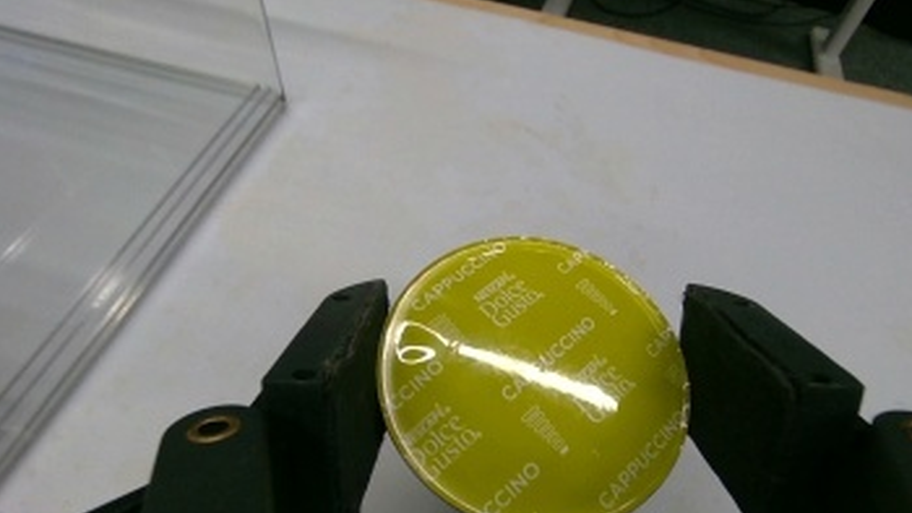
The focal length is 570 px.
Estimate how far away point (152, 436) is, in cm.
14.6
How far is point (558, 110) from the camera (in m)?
0.237
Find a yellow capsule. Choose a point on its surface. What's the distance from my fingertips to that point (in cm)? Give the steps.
Where the fingertips would meet: pixel (533, 340), depth ~ 11.2 cm
Yellow capsule: pixel (532, 384), depth ~ 8.5 cm
Forward = object depth - fingertip depth = 8.5 - 11.2 = -2.7 cm
Right of the fingertips ~ -0.2 cm
Down from the fingertips ~ 0.5 cm
Distance = sqrt(forward**2 + right**2 + down**2) = sqrt((-2.7)**2 + (-0.2)**2 + 0.5**2) = 2.8 cm
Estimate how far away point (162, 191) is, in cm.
19.1
